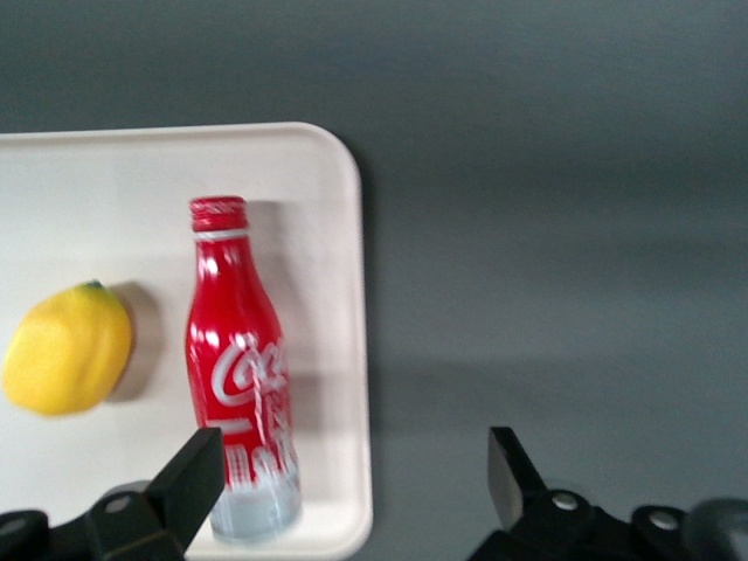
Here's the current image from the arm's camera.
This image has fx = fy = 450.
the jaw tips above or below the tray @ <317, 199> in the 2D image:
below
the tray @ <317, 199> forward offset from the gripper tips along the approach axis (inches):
4.6
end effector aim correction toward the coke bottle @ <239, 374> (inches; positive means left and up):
2.3, 0.0
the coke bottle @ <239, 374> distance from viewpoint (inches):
8.5
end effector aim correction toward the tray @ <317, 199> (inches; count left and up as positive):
1.0, 3.4
